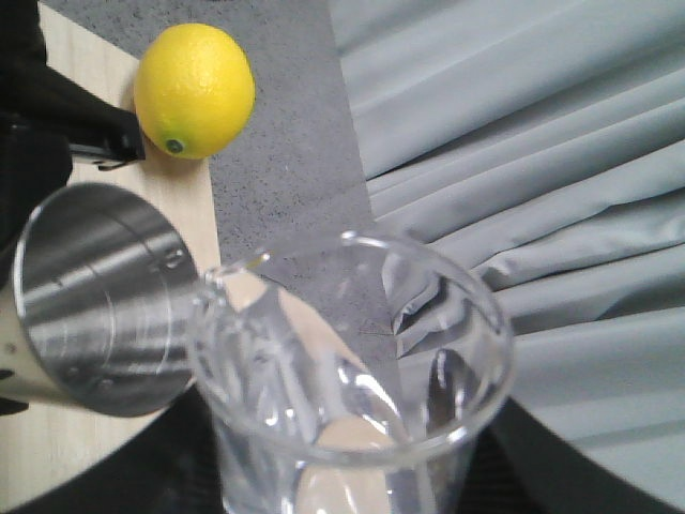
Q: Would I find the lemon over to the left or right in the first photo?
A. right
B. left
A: B. left
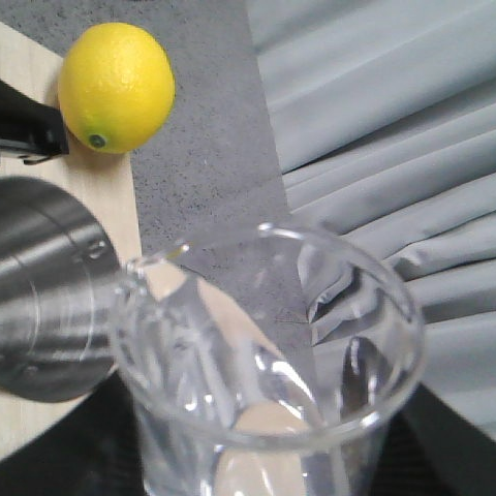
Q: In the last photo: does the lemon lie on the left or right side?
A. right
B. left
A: B. left
